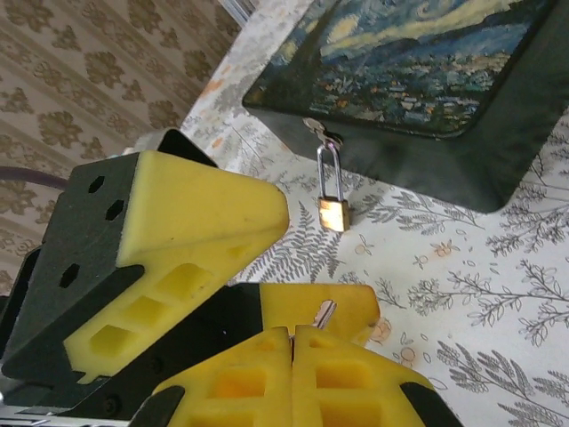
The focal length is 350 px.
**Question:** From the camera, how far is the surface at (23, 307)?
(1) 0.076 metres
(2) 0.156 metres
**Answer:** (1) 0.076 metres

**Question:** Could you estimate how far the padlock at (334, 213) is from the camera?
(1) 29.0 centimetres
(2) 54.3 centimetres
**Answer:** (1) 29.0 centimetres

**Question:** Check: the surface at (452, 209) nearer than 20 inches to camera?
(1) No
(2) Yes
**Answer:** (2) Yes

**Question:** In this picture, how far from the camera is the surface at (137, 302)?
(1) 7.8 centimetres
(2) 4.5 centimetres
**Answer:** (1) 7.8 centimetres

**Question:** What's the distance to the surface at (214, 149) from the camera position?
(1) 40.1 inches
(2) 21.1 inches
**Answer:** (2) 21.1 inches

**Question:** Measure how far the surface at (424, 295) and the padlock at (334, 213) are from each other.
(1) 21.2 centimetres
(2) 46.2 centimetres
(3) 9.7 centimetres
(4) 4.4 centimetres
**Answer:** (3) 9.7 centimetres

